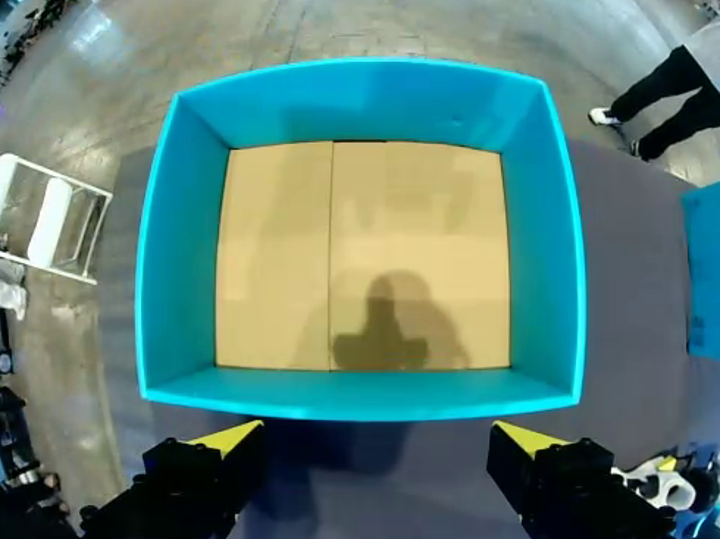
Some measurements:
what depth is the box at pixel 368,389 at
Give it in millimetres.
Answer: 257 millimetres from the camera.
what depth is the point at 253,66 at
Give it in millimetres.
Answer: 1153 millimetres from the camera.
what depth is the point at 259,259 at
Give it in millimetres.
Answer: 357 millimetres from the camera.
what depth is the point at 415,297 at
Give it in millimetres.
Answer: 341 millimetres from the camera.
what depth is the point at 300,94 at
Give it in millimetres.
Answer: 282 millimetres from the camera.
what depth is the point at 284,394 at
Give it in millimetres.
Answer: 236 millimetres from the camera.
